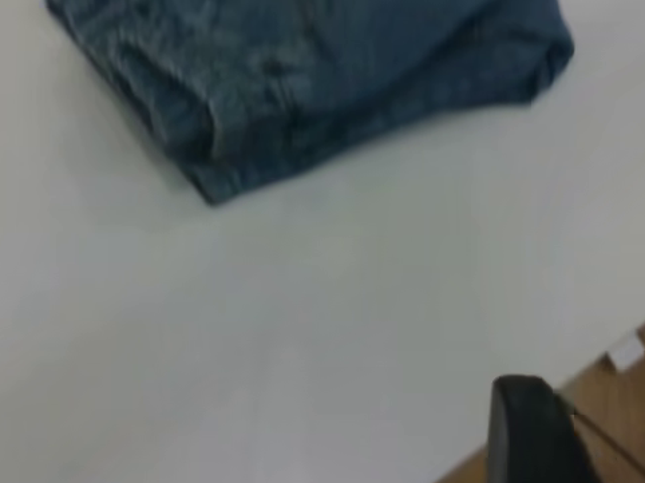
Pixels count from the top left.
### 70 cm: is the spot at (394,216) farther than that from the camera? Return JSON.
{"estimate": false}

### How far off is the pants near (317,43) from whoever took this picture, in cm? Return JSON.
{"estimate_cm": 51.0}

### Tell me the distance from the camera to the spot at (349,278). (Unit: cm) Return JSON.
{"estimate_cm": 47.1}

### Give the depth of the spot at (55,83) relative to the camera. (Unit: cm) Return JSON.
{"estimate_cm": 50.1}

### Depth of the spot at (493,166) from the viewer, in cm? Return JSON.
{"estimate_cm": 51.4}

